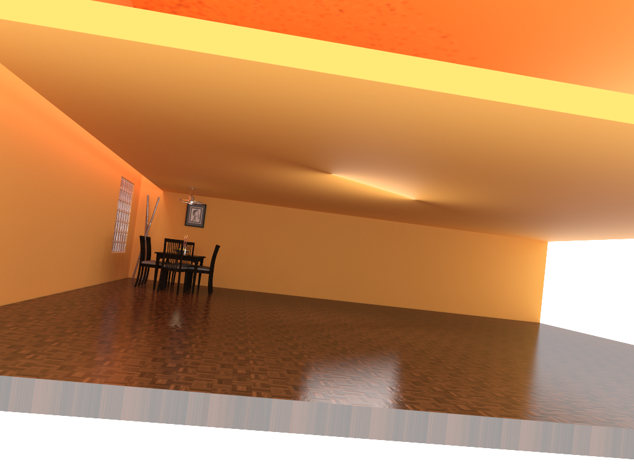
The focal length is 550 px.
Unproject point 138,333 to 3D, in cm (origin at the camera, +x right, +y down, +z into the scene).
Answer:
(-139, 75, 428)

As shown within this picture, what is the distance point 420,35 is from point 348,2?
1.34m

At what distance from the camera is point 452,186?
604 centimetres

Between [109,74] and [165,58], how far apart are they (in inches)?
24.6

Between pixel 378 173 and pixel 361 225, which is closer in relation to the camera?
pixel 378 173

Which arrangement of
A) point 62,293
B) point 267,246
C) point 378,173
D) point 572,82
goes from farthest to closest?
point 267,246 → point 572,82 → point 62,293 → point 378,173

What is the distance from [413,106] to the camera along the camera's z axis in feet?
10.8

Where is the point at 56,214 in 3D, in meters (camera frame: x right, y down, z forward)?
(-2.85, -0.25, 6.00)

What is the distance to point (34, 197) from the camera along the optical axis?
17.5 ft

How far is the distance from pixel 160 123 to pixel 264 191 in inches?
158

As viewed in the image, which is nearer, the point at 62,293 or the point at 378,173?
the point at 378,173

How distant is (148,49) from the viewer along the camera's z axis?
9.40 ft

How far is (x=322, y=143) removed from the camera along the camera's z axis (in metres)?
4.62

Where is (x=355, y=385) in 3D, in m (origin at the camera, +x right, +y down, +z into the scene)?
(0.23, 0.90, 3.36)

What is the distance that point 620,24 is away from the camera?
7.04 meters

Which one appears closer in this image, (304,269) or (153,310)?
(153,310)

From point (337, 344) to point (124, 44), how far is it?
3.14m

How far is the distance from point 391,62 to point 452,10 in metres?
4.92

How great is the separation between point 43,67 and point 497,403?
3459 mm

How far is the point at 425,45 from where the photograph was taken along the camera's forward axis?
8394mm

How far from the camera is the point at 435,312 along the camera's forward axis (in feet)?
36.1

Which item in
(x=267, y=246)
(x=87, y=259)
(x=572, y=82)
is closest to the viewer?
(x=87, y=259)

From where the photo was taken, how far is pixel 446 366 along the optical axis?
4464mm
